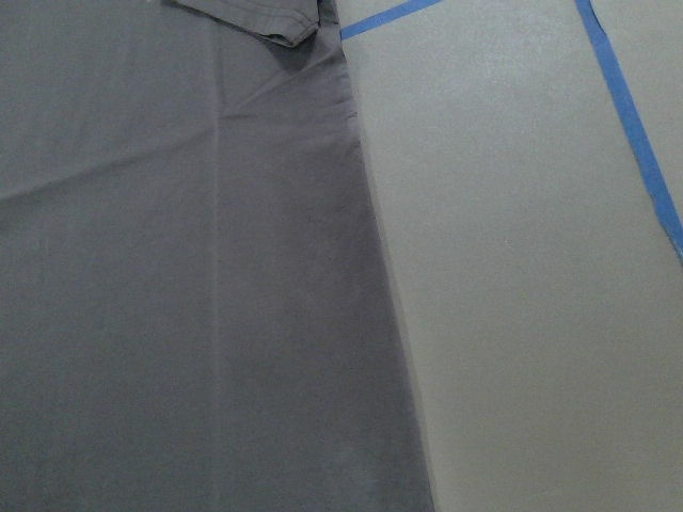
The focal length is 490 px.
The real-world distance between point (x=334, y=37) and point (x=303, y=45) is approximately 1.0 inches.
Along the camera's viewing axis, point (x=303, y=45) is 14.5 inches out.
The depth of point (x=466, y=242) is 11.8 inches.
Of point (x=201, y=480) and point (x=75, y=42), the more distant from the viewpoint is point (x=75, y=42).
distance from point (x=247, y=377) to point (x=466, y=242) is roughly 6.5 inches
